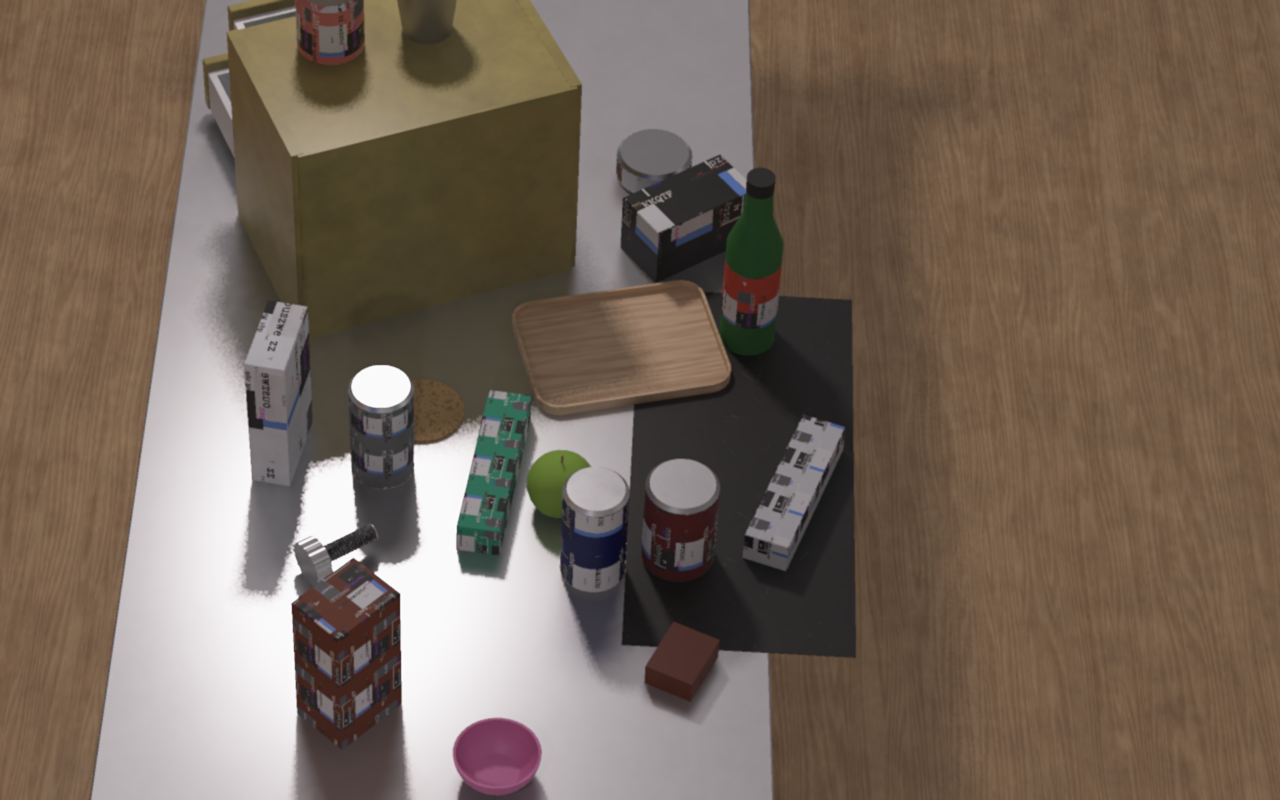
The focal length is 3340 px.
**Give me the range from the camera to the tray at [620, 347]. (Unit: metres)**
3.6

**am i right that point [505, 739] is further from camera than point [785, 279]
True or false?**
false

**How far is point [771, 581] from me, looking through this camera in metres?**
3.4

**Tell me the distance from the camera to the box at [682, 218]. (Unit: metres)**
3.6

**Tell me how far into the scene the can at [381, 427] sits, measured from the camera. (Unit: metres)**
3.4

